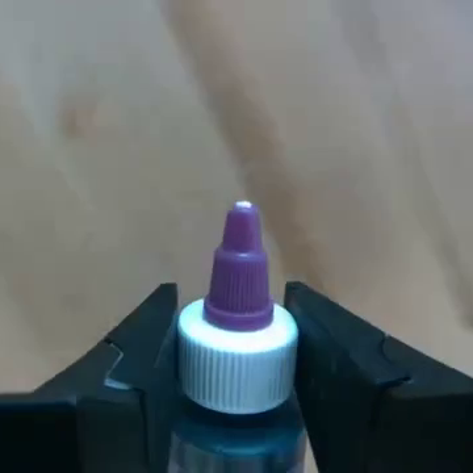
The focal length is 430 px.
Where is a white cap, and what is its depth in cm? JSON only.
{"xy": [235, 363], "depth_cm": 8.1}
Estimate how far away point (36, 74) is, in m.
0.11
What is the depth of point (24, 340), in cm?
12.6
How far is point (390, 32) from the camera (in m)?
0.12
